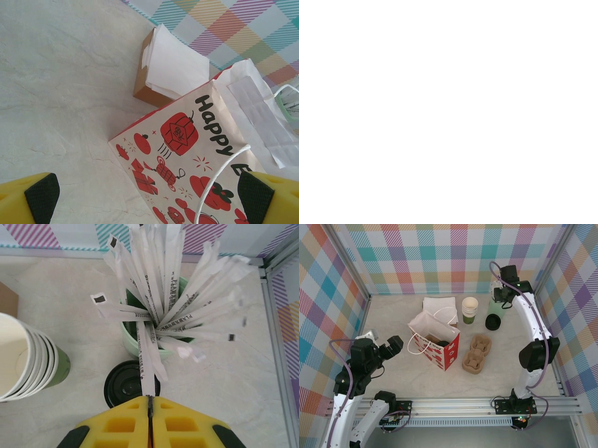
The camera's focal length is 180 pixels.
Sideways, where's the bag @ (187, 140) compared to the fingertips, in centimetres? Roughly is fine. For the bag @ (187, 140): 5 centimeters right.
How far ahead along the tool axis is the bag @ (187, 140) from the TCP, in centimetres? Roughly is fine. Around 11 centimeters forward.
